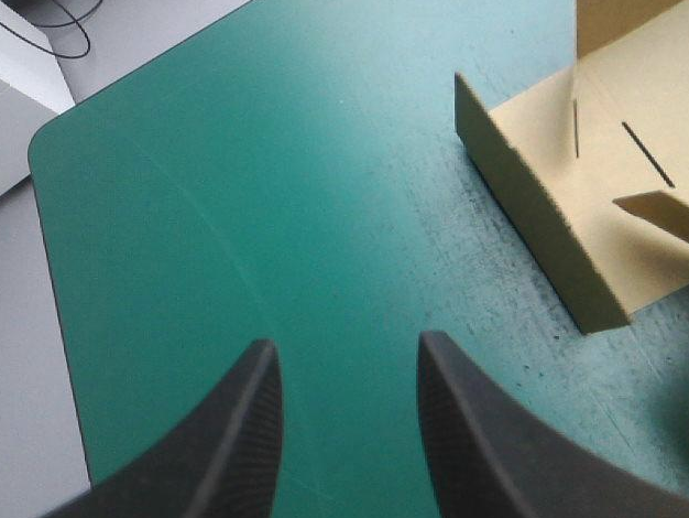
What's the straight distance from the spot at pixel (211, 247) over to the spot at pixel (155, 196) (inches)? 3.4 inches.
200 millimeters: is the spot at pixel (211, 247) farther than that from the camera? Yes.
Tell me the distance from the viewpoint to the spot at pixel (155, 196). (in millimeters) 528 millimeters.
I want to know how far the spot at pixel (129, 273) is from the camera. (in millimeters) 516 millimeters.
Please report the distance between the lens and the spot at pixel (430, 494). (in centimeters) 39.5 centimeters.
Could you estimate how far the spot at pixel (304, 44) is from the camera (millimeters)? 516 millimeters.
